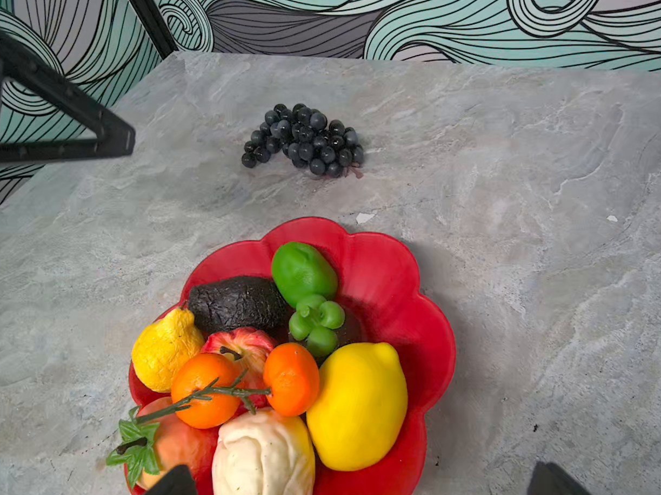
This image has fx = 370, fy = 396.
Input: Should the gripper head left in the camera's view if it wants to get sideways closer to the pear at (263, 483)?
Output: yes
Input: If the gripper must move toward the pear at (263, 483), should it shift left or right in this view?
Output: left
